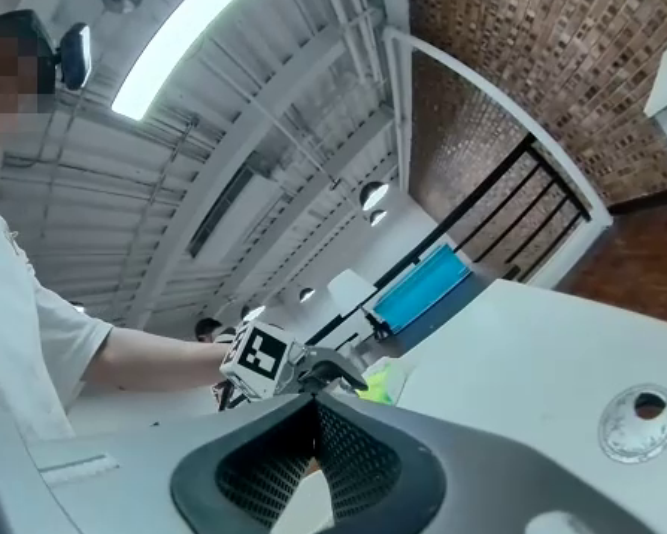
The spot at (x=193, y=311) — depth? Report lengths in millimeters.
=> Its depth is about 4380mm.
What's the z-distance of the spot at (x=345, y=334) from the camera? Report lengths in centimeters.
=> It's 466.4cm away.
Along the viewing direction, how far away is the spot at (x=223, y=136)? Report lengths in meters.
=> Estimated at 2.045m.
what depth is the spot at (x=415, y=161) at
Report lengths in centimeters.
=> Depth: 436.8cm.
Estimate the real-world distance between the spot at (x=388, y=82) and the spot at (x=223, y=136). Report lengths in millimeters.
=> Approximately 2479mm.
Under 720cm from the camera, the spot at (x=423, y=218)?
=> Yes.
